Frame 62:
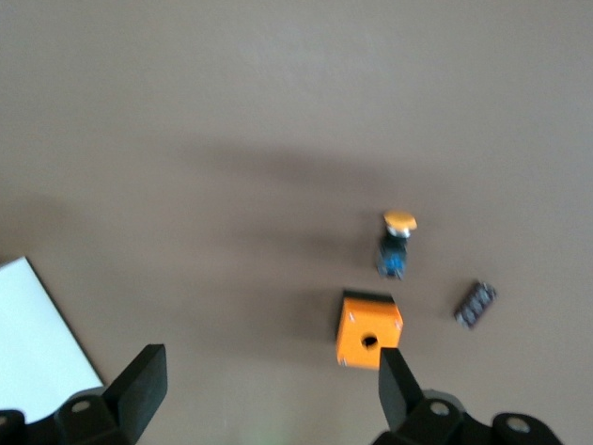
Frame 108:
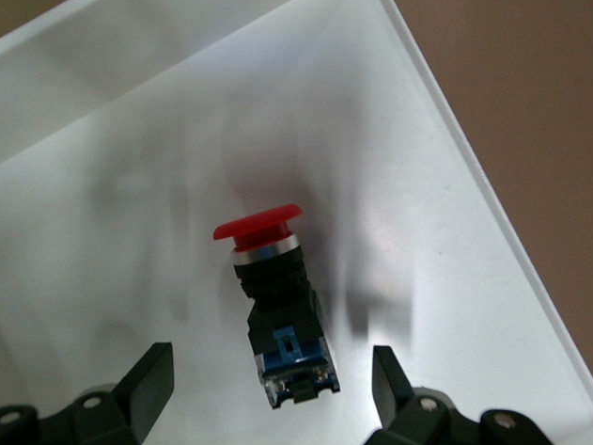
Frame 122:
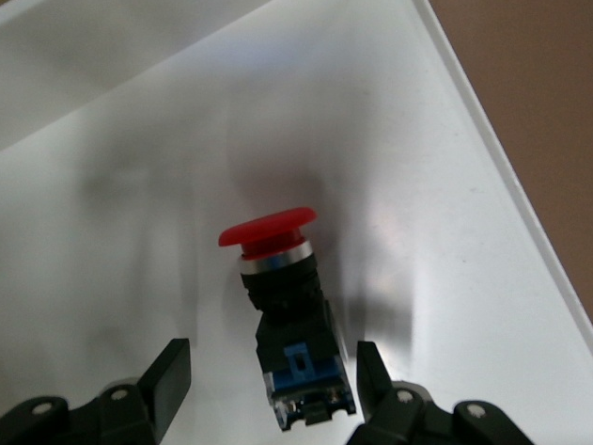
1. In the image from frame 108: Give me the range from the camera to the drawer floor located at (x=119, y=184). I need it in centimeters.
~18.5 centimetres.
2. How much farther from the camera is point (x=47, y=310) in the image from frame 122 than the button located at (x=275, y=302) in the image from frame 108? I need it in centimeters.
3.0 centimetres.
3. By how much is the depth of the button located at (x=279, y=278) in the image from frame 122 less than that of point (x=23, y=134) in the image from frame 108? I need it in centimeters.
4.4 centimetres.
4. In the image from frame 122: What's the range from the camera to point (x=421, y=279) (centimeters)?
~16.2 centimetres.
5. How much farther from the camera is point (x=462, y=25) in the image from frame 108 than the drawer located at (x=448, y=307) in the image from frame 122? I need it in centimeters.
2.4 centimetres.
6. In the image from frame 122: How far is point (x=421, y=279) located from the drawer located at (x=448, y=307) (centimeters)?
~1.7 centimetres.
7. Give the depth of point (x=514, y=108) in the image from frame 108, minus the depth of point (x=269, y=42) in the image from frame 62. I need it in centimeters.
-22.9 centimetres.
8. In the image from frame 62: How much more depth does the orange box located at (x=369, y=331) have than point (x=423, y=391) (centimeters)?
~33.9 centimetres.
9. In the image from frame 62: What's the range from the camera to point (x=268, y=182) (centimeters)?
~46.7 centimetres.
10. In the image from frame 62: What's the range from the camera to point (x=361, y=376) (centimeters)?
~55.6 centimetres.
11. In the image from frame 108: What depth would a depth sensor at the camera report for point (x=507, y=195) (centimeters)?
~18.5 centimetres.
